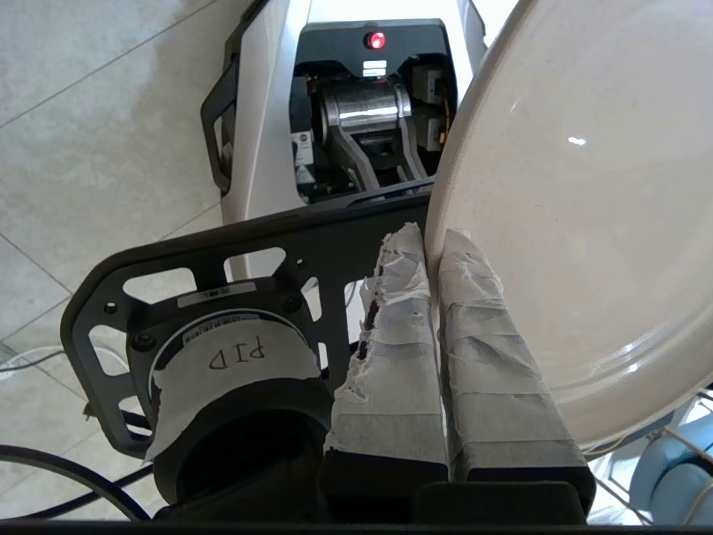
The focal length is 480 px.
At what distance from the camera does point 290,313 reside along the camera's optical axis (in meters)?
0.267

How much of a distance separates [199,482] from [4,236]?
100.6cm

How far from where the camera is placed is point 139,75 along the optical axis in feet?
3.068

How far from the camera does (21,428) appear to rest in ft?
3.843

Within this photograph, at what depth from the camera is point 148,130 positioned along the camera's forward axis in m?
0.990

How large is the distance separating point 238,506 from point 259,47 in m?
0.726

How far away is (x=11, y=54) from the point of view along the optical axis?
85.0 centimetres

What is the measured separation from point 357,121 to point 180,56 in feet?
1.250

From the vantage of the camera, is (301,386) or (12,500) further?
(12,500)

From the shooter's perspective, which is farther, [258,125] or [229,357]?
[258,125]

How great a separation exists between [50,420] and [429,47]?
119.2 cm

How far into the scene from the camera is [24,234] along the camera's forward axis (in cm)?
99.3

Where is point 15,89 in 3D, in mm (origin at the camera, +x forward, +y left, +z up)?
(876, 588, 308)

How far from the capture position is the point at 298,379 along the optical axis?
223mm

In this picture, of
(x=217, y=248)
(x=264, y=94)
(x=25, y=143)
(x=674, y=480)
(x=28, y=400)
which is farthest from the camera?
(x=674, y=480)

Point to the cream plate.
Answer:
(649,200)

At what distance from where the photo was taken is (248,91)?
31.02 inches

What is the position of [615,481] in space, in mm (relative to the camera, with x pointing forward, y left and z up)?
(2291, -1286, -1066)
